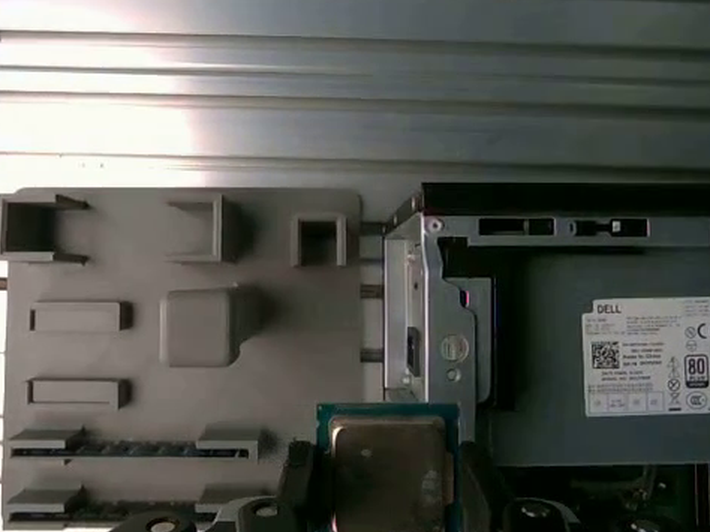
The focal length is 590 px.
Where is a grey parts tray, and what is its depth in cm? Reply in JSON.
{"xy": [184, 324], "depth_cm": 22.7}
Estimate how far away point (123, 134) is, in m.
0.38
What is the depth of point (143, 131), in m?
0.38
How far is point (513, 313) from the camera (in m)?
0.21
